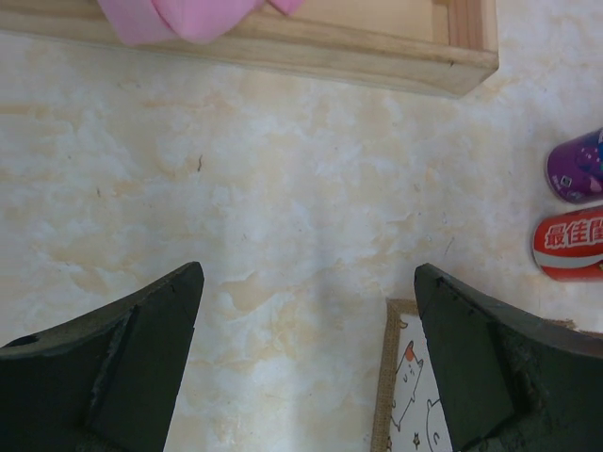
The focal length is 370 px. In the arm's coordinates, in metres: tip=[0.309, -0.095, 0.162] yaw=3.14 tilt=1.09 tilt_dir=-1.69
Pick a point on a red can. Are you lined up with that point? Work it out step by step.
Red can: at (568, 240)
Spot straight below the gripper: (269, 289)
Error right in the image ≈ 0.259 m
Error up in the image ≈ 0.041 m
Image right, in the arm's axes = (cos(yaw), sin(yaw)) = (cos(3.14), sin(3.14)) = (-1.000, 0.002)
Image up, in the arm's axes = (-sin(yaw), cos(yaw)) = (-0.002, -1.000)
Move = error right * image right + error up * image up = 0.259 * (-1.000, 0.002) + 0.041 * (-0.002, -1.000) = (-0.259, -0.040) m
New position = tip + move = (0.309, -0.095) + (-0.259, -0.040) = (0.050, -0.135) m
Length of the move = sqrt((-0.259)^2 + (-0.040)^2) = 0.262 m
Lined up (within 0.02 m)? 0.262 >= 0.02, so no
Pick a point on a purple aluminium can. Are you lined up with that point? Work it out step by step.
Purple aluminium can: at (575, 164)
Spot straight below the gripper: (269, 289)
Error right in the image ≈ 0.283 m
Error up in the image ≈ 0.115 m
Image right, in the arm's axes = (cos(yaw), sin(yaw)) = (cos(3.14), sin(3.14)) = (-1.000, 0.002)
Image up, in the arm's axes = (-sin(yaw), cos(yaw)) = (-0.002, -1.000)
Move = error right * image right + error up * image up = 0.283 * (-1.000, 0.002) + 0.115 * (-0.002, -1.000) = (-0.283, -0.114) m
New position = tip + move = (0.309, -0.095) + (-0.283, -0.114) = (0.026, -0.209) m
Length of the move = sqrt((-0.283)^2 + (-0.114)^2) = 0.305 m
Lined up (within 0.02 m)? 0.305 >= 0.02, so no
